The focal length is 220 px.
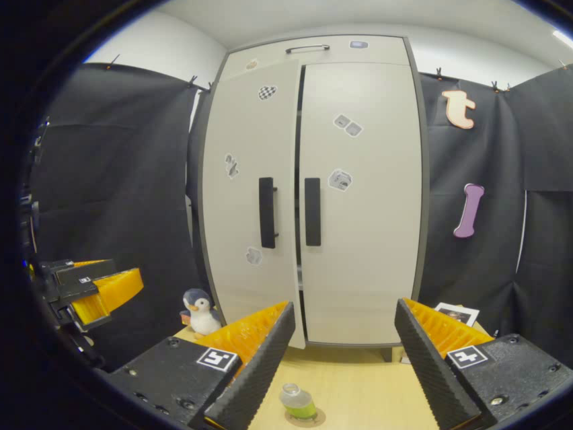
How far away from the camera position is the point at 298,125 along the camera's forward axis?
41.6cm

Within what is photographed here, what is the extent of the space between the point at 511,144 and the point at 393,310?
1137 millimetres

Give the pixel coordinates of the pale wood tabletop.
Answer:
[364,389]

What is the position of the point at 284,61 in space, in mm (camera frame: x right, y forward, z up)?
(-36, 406, 426)

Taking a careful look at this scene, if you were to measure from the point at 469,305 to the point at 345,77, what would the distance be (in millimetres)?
1318

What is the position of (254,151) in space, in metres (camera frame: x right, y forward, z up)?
(-0.073, 0.439, 0.150)

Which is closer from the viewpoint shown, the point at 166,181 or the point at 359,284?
the point at 359,284

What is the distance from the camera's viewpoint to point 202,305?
67.3cm

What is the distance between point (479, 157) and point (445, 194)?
0.989ft

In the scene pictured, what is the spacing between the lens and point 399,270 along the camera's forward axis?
1.300 ft

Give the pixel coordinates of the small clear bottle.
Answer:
(297,401)

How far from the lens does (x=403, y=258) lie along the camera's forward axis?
1.284ft

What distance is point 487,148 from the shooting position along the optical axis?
26.09 inches

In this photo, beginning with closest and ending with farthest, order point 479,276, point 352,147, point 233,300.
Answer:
point 352,147
point 233,300
point 479,276

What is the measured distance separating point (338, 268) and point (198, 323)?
2.013 feet

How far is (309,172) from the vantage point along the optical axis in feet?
1.357

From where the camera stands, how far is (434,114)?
0.764m

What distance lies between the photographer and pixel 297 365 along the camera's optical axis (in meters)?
0.535

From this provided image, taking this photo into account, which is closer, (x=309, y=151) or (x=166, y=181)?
(x=309, y=151)
